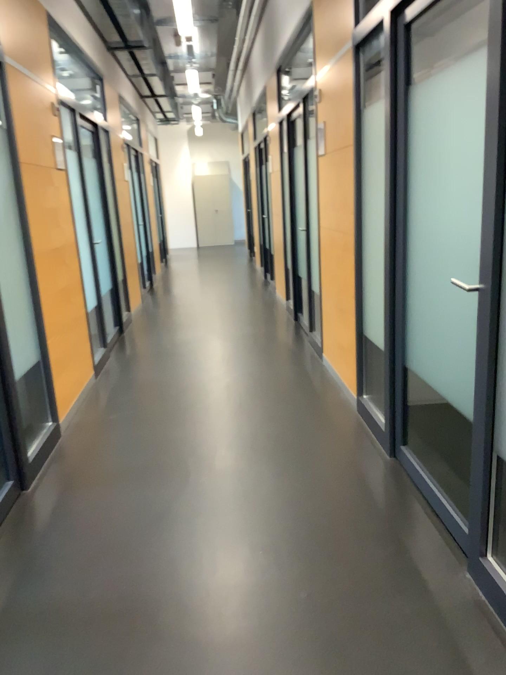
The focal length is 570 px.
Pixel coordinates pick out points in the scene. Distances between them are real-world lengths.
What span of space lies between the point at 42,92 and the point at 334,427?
9.01 ft

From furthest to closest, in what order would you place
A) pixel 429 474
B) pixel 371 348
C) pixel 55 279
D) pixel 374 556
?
pixel 55 279 → pixel 371 348 → pixel 429 474 → pixel 374 556

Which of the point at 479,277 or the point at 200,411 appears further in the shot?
the point at 200,411

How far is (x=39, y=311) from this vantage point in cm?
313

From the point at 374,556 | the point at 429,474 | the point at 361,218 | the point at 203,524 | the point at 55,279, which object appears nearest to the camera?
the point at 374,556

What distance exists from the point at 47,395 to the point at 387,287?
191 cm

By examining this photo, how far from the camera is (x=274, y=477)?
2756 mm

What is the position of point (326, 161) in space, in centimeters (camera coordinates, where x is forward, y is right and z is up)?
(360, 46, 111)

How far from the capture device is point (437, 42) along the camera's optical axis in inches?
129

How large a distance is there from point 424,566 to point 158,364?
3.10 metres

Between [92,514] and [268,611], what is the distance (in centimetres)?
101

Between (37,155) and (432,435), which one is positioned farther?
(37,155)

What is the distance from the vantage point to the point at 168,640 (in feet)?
5.84

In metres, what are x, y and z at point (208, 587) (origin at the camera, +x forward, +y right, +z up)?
(2.01, -0.16, -0.89)

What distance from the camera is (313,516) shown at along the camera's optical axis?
240 centimetres

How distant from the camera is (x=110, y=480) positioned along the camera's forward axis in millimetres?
2816

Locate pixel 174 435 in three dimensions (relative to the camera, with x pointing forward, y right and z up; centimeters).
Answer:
(332, -47, -58)

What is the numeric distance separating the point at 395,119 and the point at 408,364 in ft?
3.60

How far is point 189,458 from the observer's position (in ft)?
9.85

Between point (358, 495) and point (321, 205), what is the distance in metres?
2.00

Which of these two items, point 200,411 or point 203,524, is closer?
point 203,524

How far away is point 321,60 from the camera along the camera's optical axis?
3.43 m

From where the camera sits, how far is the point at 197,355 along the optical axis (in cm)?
488
